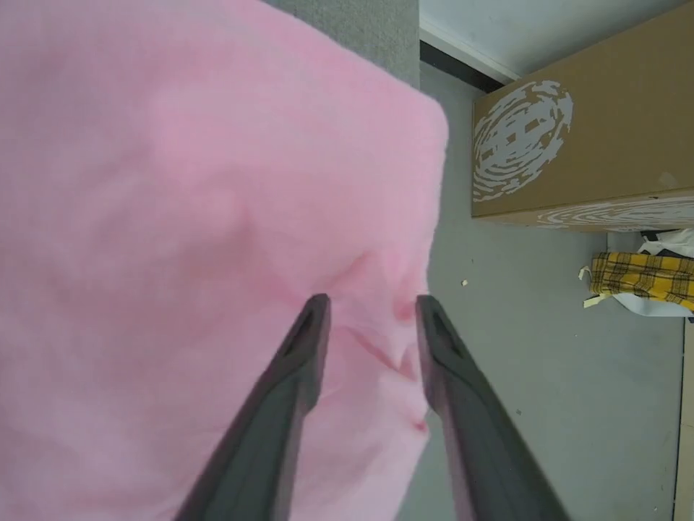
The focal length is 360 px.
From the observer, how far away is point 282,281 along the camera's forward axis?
5.69 inches

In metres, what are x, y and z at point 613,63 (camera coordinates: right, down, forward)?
(0.377, -0.280, 0.466)

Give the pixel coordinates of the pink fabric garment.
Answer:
(129, 181)

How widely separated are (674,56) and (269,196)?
0.56 meters

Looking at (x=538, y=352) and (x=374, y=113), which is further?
(x=538, y=352)

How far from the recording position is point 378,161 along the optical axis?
157 mm

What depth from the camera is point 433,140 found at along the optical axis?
0.16 m

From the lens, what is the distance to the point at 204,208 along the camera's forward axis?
0.435 ft

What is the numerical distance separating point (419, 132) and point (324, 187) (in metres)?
0.05

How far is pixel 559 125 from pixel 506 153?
0.11m

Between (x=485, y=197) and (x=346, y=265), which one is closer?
(x=346, y=265)

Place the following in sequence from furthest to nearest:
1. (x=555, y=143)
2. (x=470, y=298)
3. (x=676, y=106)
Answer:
1. (x=470, y=298)
2. (x=555, y=143)
3. (x=676, y=106)

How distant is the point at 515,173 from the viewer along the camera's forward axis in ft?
2.06

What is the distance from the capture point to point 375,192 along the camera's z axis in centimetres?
15.7

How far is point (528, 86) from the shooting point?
0.61 meters

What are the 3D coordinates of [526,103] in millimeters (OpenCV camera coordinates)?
(318, -278, 605)

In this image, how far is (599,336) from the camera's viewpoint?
2.824 ft

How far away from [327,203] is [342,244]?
0.060 ft
